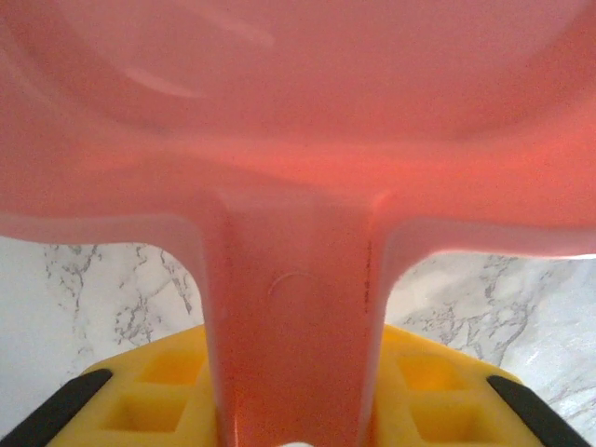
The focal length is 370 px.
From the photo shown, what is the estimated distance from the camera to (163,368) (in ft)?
0.227

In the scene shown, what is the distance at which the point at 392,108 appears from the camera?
0.076 m

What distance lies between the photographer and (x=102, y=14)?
0.237 feet

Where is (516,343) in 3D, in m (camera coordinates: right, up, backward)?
(0.076, -0.042, -0.126)

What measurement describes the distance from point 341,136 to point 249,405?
5.6cm

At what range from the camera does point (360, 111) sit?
76 mm

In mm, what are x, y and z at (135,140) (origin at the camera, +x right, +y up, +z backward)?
(-35, 18, -78)

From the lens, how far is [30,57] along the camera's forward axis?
7.3cm

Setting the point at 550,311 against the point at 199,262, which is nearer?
the point at 199,262

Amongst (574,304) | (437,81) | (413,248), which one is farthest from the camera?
(574,304)

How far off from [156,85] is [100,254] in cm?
6.0

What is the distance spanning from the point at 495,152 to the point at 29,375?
19.1cm

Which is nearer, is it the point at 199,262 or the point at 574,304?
the point at 199,262

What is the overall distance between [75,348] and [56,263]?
0.046m

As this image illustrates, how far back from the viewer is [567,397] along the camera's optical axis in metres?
0.143

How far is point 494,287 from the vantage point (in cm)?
11.1

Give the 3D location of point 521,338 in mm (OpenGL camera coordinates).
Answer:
(77, -40, -124)

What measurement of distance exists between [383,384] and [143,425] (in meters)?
0.041

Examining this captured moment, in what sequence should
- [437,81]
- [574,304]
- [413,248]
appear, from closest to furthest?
[413,248] < [437,81] < [574,304]

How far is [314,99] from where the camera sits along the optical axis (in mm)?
76

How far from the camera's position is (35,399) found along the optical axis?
164 millimetres

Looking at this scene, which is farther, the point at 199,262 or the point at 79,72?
the point at 79,72

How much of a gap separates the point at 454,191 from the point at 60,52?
0.268 feet
